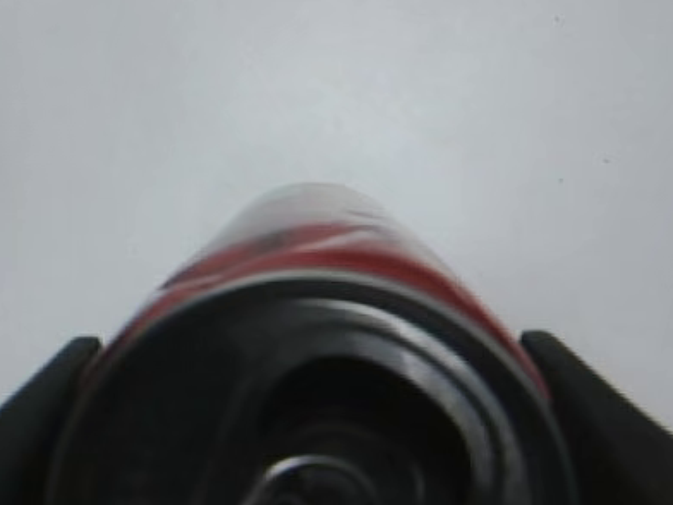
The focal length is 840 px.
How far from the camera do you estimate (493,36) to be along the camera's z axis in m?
0.263

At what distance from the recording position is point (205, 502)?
0.273ft

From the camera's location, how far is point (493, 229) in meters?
0.262

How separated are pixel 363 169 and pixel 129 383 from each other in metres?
0.187

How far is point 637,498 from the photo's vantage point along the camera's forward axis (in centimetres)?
8.1

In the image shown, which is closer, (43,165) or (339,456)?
(339,456)

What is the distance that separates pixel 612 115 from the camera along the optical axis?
0.856 feet

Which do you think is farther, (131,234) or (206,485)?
(131,234)

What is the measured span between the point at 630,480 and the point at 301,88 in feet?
0.663

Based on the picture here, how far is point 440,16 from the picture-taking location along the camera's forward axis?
0.264 meters

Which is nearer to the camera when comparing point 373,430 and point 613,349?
point 373,430

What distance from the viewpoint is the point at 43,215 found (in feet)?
0.885

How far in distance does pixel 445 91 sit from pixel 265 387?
196 millimetres

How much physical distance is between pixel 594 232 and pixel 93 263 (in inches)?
6.20

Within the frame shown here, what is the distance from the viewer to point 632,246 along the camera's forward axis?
0.260 m

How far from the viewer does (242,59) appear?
26.8cm

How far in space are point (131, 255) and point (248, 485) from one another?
195 millimetres

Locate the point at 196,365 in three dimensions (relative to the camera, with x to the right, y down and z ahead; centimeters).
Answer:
(-1.4, 1.1, 8.4)

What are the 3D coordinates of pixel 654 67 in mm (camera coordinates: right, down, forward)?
(98, -57, 260)

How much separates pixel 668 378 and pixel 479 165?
0.086 m

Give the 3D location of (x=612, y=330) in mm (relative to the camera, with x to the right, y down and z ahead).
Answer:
(84, 24, 260)
